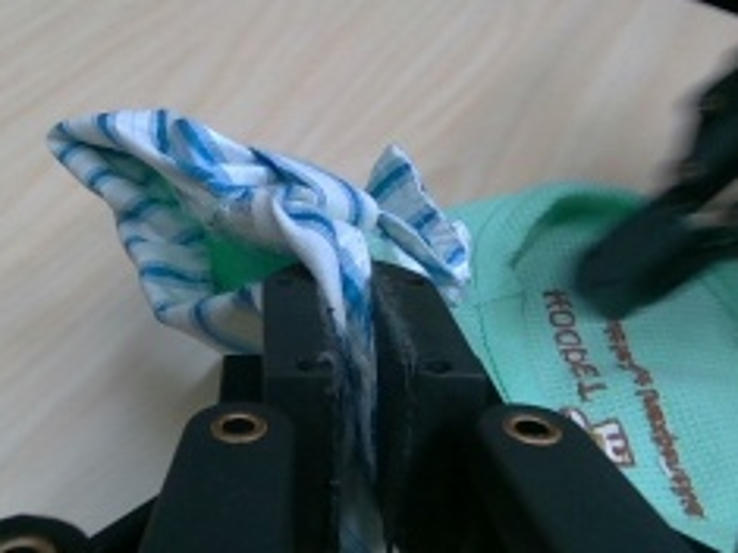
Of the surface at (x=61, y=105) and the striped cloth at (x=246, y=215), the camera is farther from the surface at (x=61, y=105).
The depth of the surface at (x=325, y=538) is 3.1in.
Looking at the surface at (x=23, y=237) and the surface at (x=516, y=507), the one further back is the surface at (x=23, y=237).
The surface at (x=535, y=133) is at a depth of 12.6in.
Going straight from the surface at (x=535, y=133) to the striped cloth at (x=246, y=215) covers 9.1in.
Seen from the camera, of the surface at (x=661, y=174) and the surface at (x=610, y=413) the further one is the surface at (x=661, y=174).
